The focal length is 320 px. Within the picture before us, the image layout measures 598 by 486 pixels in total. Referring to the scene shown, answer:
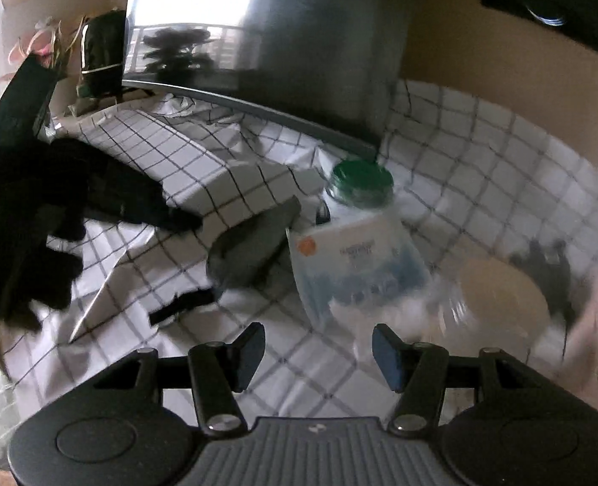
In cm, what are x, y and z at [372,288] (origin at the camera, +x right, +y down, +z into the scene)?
(6.6, 4.0, 27.7)

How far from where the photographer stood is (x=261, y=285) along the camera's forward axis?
299 mm

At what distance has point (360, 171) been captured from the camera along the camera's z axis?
31.8 centimetres

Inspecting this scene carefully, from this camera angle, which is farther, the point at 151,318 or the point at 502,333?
the point at 151,318

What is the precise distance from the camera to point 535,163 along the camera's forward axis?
289mm

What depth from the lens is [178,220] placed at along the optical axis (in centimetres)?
23.0

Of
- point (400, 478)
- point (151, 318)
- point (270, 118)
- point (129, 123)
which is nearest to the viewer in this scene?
point (400, 478)

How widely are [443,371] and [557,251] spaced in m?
0.303

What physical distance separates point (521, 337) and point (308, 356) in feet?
0.528

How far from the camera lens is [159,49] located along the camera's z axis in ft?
1.711

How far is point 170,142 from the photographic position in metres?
0.435

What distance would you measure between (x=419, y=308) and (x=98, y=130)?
2.128 ft

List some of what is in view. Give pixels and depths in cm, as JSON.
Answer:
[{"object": "green lid", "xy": [362, 181], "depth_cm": 30.6}, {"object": "checked cloth", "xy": [482, 173], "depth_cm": 33.8}, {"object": "white-and-blue packet", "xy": [355, 261], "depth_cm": 27.9}, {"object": "big dark screen", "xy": [292, 54], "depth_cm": 33.8}]

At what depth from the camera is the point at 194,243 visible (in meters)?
0.339

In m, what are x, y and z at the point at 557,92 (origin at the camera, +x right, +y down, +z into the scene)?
(0.296, -0.183, 0.247)

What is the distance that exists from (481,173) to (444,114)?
8.8 cm

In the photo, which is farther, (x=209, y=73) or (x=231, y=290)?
(x=209, y=73)

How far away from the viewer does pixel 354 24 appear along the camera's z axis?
0.269m
